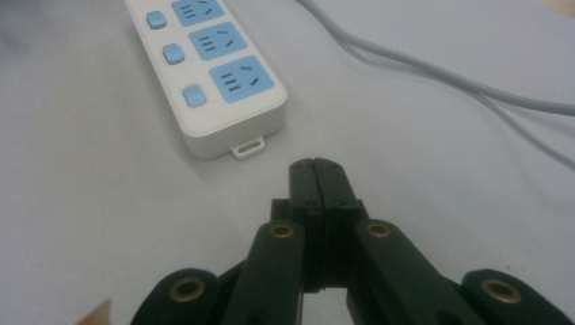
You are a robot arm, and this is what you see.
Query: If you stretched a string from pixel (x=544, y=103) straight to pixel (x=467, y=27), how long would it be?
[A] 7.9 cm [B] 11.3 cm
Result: [B] 11.3 cm
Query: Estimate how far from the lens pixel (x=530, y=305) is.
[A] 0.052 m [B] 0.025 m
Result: [A] 0.052 m
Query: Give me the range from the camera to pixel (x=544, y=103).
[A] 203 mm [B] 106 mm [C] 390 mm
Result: [A] 203 mm
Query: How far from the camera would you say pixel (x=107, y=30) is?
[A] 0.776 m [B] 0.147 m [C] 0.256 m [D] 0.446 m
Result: [C] 0.256 m
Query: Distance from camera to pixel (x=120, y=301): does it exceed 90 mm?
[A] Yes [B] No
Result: [A] Yes
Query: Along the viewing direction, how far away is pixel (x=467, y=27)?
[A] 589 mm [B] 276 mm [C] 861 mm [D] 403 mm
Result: [B] 276 mm
